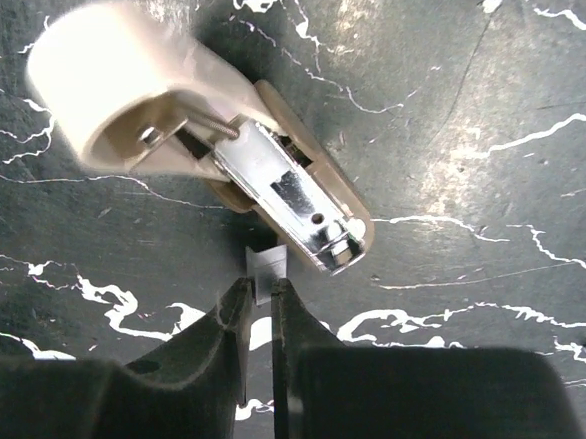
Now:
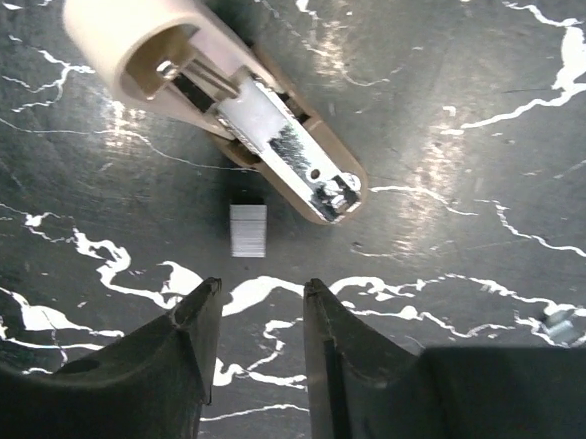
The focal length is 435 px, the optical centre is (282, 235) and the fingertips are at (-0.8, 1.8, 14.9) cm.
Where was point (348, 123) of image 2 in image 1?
[360, 153]
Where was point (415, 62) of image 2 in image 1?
[433, 83]
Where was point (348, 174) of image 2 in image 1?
[351, 218]
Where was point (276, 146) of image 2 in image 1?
[277, 189]
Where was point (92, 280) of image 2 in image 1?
[101, 324]
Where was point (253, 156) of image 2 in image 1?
[251, 200]
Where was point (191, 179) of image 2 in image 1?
[194, 221]
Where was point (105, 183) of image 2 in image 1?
[105, 229]
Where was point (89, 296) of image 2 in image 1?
[99, 340]
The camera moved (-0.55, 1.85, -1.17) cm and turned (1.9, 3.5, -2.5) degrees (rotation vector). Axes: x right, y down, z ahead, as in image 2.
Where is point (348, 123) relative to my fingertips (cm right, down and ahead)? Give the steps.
In image 1: (360, 153)
Lens distortion: small
Without the rotation = (360, 153) rotated by (-1.9, -3.5, 2.5) degrees = (336, 171)
Disparity in y = 171 - 123 = 48 px
Pixels from centre = 171 - 235 = -64 px
Depth = (focal length * move down - pixels from centre * move ahead) / disparity = (435 * 1.85 - (-64) * (-1.17)) / 48 = (804.75 - 74.88) / 48 = 729.87 / 48 = 15.2 cm
Right of the camera = (x - centre x) * depth / focal length = (348 - 282) * 15.2 / 435 = 2.3 cm
Down from the camera = (y - centre y) * depth / focal length = (123 - 235) * 15.2 / 435 = -3.9 cm
Offset = (right, down, depth) - fingertips = (2.3, -3.9, 15.2) - (-0.8, 1.8, 14.9) = (3.1, -5.7, 0.3) cm
If I closed now, would that point be between the fingertips? no
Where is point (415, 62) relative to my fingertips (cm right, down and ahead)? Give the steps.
In image 1: (433, 83)
Lens distortion: small
Without the rotation = (433, 83) rotated by (-1.9, -3.5, 2.5) degrees = (408, 108)
Disparity in y = 108 - 62 = 46 px
Pixels from centre = 108 - 235 = -127 px
Depth = (focal length * move down - pixels from centre * move ahead) / disparity = (435 * 1.85 - (-127) * (-1.17)) / 46 = (804.75 - 148.59) / 46 = 656.16 / 46 = 14.3 cm
Right of the camera = (x - centre x) * depth / focal length = (415 - 282) * 14.3 / 435 = 4.4 cm
Down from the camera = (y - centre y) * depth / focal length = (62 - 235) * 14.3 / 435 = -5.7 cm
Offset = (right, down, depth) - fingertips = (4.4, -5.7, 14.3) - (-0.8, 1.8, 14.9) = (5.2, -7.5, -0.6) cm
If I closed now, would that point be between the fingertips? no
